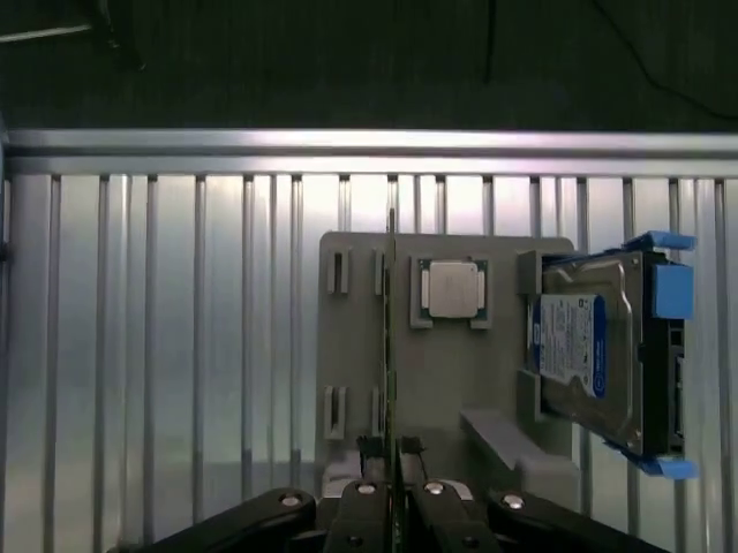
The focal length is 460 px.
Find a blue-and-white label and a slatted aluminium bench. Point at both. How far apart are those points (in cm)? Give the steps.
Blue-and-white label: pixel (582, 346), depth ≈ 27.2 cm
Slatted aluminium bench: pixel (173, 346), depth ≈ 36.8 cm
Difference across the image ≈ 28.8 cm
Depth difference = 36.8 - 27.2 = 9.6 cm
Distance = √(difference across the image² + depth difference²) = √(28.8² + 9.6²) = 30.4 cm
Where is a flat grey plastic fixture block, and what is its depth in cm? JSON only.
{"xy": [355, 346], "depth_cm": 36.2}
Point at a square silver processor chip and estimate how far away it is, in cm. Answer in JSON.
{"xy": [452, 288], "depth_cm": 35.1}
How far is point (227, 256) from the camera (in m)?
0.371
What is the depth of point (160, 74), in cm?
117.1
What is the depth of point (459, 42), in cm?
120.3
